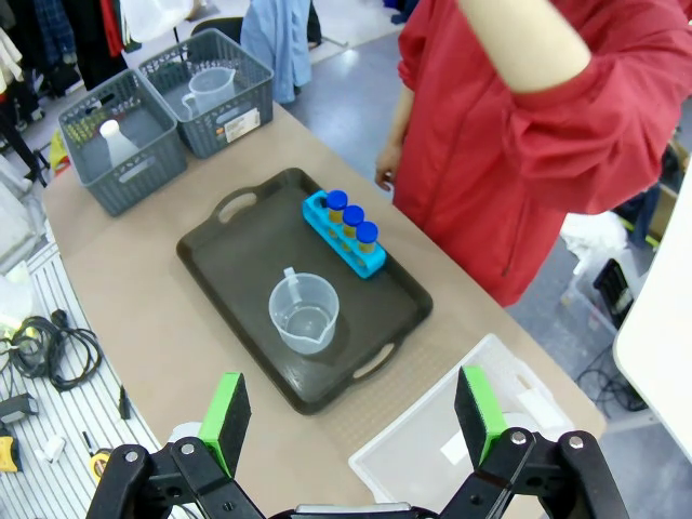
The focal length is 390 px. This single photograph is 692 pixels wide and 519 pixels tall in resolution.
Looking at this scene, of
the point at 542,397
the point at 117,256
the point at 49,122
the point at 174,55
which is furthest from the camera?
the point at 49,122

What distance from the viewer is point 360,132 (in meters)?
2.059

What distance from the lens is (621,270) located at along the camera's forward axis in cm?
144.3

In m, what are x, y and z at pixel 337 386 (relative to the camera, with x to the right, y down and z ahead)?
(-0.013, 0.186, 0.593)

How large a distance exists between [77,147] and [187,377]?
63.4 cm

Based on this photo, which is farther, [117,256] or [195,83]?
[195,83]

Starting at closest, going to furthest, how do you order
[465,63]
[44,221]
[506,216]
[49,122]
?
1. [465,63]
2. [506,216]
3. [44,221]
4. [49,122]

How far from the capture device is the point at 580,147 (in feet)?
0.960

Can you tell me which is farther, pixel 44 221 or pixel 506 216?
pixel 44 221

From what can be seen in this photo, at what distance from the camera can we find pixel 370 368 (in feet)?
1.989

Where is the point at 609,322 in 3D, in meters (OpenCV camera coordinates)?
(1.153, 0.246, 1.443)

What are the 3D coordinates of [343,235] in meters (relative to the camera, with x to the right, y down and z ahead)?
(-0.005, -0.052, 0.645)

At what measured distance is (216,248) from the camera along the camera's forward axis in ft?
2.268

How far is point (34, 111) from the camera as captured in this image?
2.011m

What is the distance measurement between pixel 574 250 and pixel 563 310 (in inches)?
13.37

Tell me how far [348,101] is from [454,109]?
5.913 feet

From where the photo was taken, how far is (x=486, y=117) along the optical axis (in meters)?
0.508

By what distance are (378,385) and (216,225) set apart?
16.05 inches

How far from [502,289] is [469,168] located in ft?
0.895

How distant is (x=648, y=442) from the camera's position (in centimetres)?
134.1

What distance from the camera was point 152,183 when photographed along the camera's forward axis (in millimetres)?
724

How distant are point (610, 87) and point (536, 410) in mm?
486
